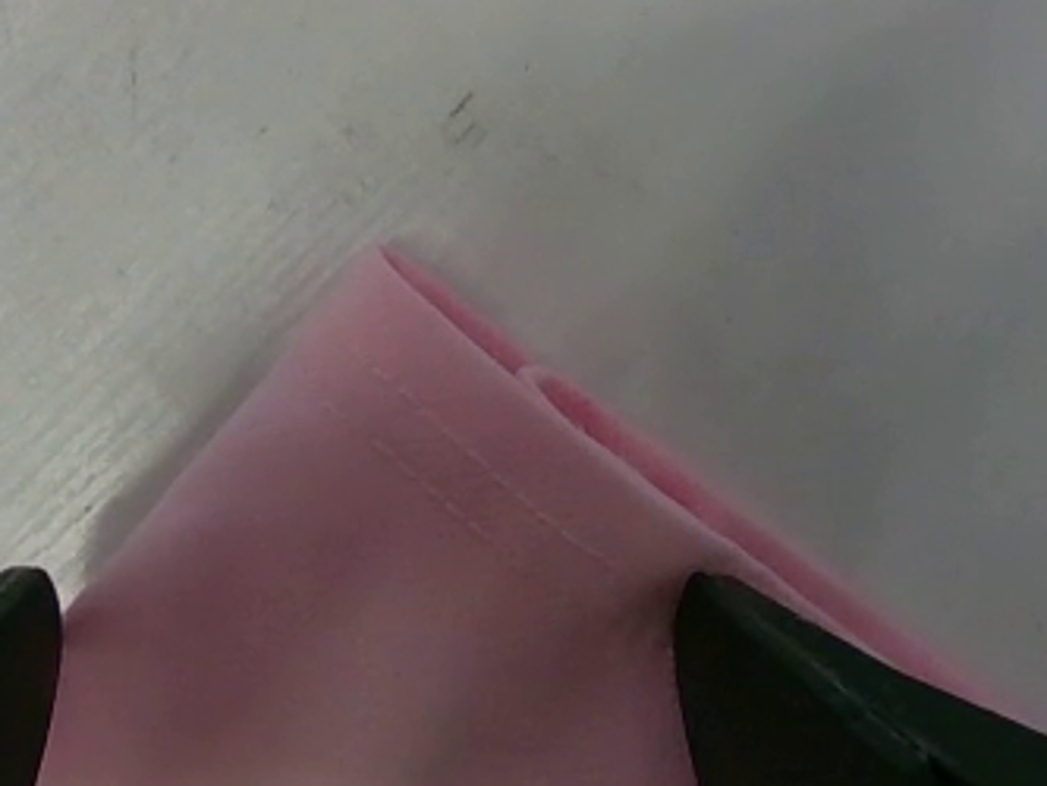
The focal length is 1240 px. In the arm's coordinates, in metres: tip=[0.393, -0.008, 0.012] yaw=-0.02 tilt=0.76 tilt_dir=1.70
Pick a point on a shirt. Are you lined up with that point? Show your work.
Shirt: pixel (375, 749)
Where the gripper would land if lowered vertically: (347, 576)
Offset right in the image ≈ 0.004 m
Offset up in the image ≈ -0.022 m
Image right, in the arm's axes = (cos(yaw), sin(yaw)) = (cos(-0.02), sin(-0.02)) = (1.000, -0.020)
Image up, in the arm's axes = (-sin(yaw), cos(yaw)) = (0.020, 1.000)
Move = offset right * image right + offset up * image up = 0.004 * (1.000, -0.020) + (-0.022) * (0.020, 1.000) = (0.004, -0.022) m
New position = tip + move = (0.393, -0.008) + (0.004, -0.022) = (0.397, -0.030) m
Length of the move = sqrt(0.004^2 + (-0.022)^2) = 0.022 m
Lined up (within 0.02 m)? 0.022 >= 0.02, so no
